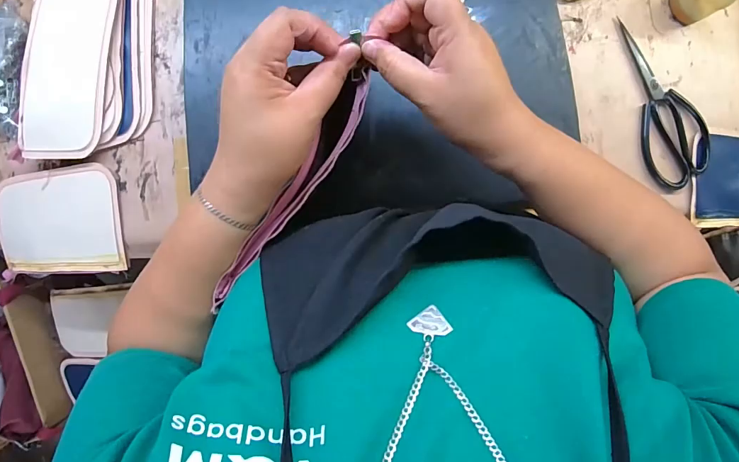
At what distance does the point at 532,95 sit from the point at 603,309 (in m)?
0.260

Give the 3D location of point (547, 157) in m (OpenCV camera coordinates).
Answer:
(0.120, -0.047, 0.273)

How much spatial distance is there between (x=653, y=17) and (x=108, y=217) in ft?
2.302

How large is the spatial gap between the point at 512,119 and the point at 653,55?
32.2 centimetres

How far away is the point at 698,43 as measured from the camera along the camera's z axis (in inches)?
16.07

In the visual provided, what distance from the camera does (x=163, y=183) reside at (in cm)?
44.2

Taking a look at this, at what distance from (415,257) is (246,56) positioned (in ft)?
0.512

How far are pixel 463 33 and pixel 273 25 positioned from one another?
0.115 metres

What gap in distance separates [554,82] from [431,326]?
0.303m

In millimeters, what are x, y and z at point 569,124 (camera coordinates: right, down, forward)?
(205, -106, 404)

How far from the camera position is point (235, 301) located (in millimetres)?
288

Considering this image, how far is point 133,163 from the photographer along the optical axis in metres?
0.438

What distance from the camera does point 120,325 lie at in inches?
12.34

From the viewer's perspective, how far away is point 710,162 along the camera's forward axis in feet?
1.357

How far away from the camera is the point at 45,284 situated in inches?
25.27

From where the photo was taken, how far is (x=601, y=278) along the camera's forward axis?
9.60 inches

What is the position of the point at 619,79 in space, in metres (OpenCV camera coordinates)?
(0.290, -0.168, 0.421)

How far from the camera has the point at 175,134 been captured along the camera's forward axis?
43.5 cm
